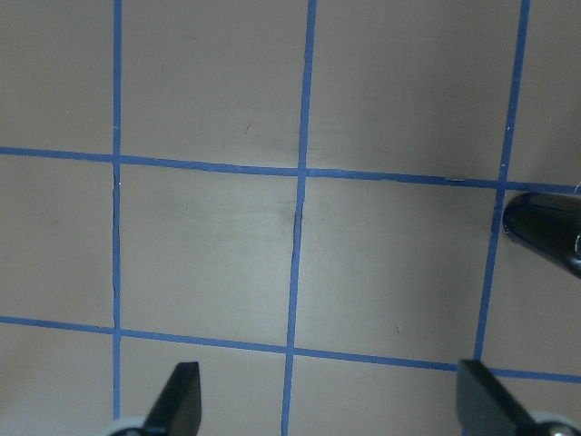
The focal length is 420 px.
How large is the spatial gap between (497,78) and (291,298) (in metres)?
0.365

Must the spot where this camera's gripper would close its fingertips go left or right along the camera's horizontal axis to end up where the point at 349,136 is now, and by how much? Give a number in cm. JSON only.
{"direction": "right", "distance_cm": 5.6}

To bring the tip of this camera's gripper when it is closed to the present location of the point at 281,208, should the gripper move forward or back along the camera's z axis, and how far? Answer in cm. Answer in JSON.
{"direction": "forward", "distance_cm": 37.3}

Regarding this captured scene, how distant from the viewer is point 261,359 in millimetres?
567

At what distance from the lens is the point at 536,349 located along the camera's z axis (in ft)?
1.738

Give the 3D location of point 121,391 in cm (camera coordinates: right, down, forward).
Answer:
(-24.6, 24.7, 59.5)

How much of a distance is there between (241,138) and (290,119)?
6.6cm

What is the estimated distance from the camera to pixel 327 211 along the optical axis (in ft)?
1.735

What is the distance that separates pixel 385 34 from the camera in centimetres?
49.1

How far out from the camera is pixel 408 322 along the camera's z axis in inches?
21.28

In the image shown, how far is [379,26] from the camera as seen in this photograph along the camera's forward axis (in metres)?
0.490

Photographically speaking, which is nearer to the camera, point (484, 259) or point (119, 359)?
point (484, 259)

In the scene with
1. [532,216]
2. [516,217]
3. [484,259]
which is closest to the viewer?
[532,216]

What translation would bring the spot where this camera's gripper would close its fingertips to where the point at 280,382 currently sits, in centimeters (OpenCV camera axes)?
(-3.0, 16.6, 40.9)

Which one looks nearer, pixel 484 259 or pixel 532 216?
pixel 532 216

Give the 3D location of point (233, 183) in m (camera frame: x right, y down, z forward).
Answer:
(-0.077, -0.043, 0.534)

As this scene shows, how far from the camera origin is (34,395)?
60.9 cm

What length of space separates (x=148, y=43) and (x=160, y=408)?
504mm

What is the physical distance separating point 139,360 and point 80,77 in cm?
38.4

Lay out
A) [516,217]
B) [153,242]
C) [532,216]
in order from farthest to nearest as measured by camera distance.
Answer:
[153,242] > [516,217] > [532,216]

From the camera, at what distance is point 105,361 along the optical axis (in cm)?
59.0

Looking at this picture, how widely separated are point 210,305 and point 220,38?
0.340 metres

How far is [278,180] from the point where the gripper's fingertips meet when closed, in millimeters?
384

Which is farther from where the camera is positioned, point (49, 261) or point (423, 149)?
point (49, 261)

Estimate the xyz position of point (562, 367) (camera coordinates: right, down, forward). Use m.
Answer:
(0.340, 0.191, 0.530)

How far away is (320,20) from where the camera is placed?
0.495m

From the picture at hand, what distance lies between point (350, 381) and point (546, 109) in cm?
41.3
